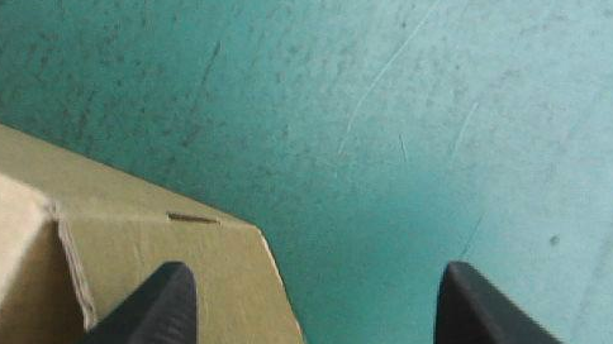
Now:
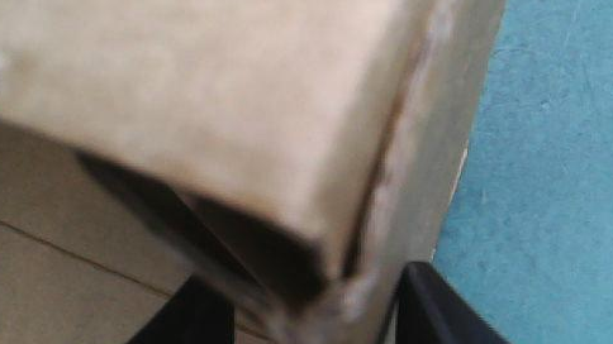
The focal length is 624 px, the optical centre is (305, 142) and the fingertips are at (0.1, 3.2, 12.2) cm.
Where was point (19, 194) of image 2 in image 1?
out of view
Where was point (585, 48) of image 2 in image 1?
[355, 156]
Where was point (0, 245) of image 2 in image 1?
out of view
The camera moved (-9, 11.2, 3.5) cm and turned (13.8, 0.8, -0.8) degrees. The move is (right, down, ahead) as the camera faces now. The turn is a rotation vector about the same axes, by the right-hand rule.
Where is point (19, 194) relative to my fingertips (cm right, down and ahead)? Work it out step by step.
Match in image 1: out of view, so can't triangulate
Depth by eye ≈ 26.8 cm
Right of the camera ≈ -12.1 cm
Down from the camera ≈ 2.2 cm
Offset = (right, down, depth) − fingertips = (-12.1, 2.2, 26.8) − (0.1, 3.2, 12.2) = (-12.2, -1.0, 14.6) cm
Between the fingers? no
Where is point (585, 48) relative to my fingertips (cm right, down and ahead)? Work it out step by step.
Match in image 1: (355, 156)
Lens distortion: small
Corrected for the turn = (355, 156) rotated by (-13.8, -0.8, 0.8) degrees = (347, 311)
Shift in y = 311 − 48 = 263 px
Pixels from centre = 311 − 142 = 169 px
Depth = (focal length × move down − pixels from centre × move ahead) / shift = (624 × 11.2 − 169 × 3.5) / 263 = (6988.8 − 591.5) / 263 = 6397.3 / 263 = 24.3 cm
Right of the camera = (x − centre x) × depth / focal length = (585 − 305) × 24.3 / 624 = 10.9 cm
Down from the camera = (y − centre y) × depth / focal length = (48 − 142) × 24.3 / 624 = -3.7 cm
Offset = (right, down, depth) − fingertips = (10.9, -3.7, 24.3) − (0.1, 3.2, 12.2) = (10.8, -6.9, 12.1) cm
Between the fingers? no
